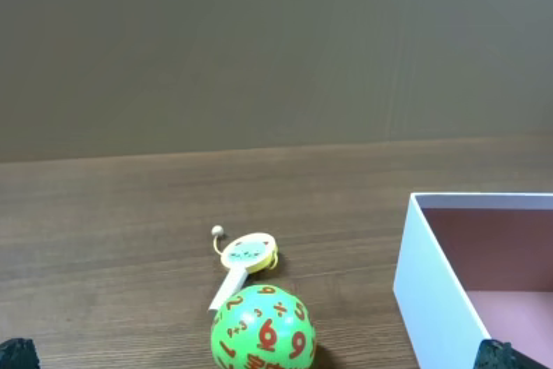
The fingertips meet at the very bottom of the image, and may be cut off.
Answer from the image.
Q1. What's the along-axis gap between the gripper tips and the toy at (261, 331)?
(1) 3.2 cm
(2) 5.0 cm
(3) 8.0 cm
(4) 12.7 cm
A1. 4

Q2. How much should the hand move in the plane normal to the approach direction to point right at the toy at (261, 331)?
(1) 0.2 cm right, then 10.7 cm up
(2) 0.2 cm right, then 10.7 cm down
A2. 2

